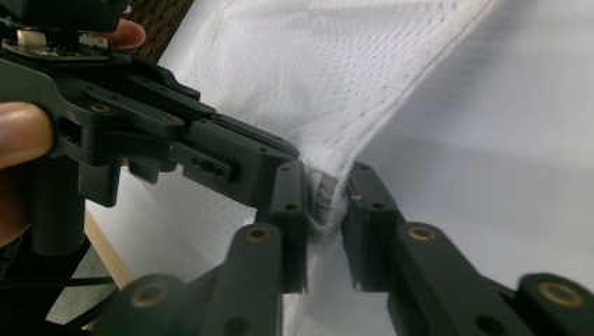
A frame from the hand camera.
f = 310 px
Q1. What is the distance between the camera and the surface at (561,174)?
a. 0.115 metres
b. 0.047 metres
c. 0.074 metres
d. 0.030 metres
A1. a. 0.115 metres

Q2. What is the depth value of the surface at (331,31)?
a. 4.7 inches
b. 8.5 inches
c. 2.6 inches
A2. b. 8.5 inches

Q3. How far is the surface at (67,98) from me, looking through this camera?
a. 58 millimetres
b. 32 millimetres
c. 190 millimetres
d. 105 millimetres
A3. d. 105 millimetres

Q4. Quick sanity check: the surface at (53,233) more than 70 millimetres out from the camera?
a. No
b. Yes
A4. b. Yes

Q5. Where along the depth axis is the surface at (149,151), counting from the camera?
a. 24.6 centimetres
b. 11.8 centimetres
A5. b. 11.8 centimetres

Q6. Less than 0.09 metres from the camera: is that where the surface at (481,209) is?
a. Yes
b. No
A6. b. No

